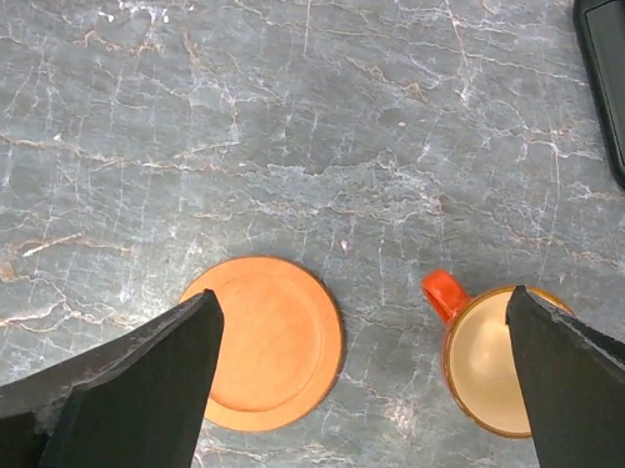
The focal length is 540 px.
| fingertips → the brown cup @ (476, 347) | 9.9 cm |
